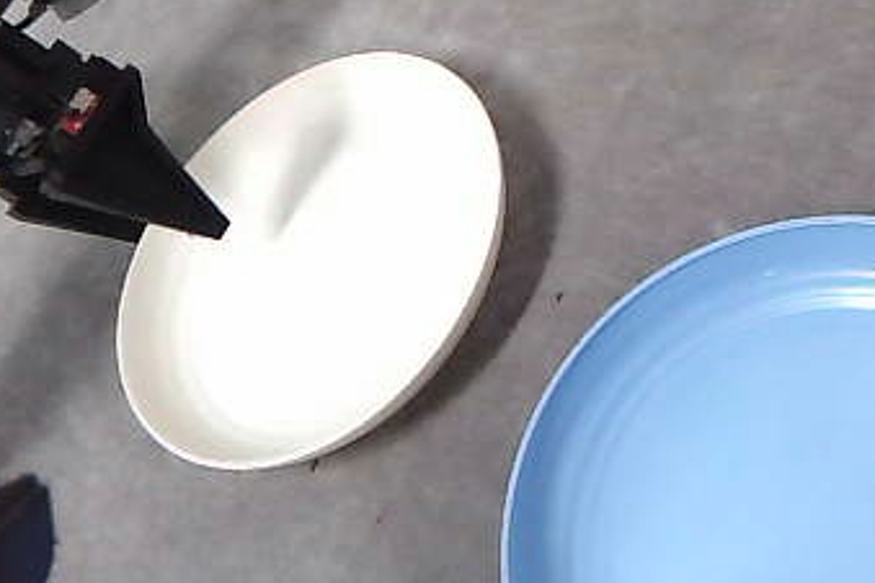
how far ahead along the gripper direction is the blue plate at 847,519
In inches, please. 7.7
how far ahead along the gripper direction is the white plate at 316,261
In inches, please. 14.9
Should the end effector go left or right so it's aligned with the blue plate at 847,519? right
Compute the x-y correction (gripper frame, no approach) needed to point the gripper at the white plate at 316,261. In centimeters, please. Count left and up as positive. 7.4, -13.0
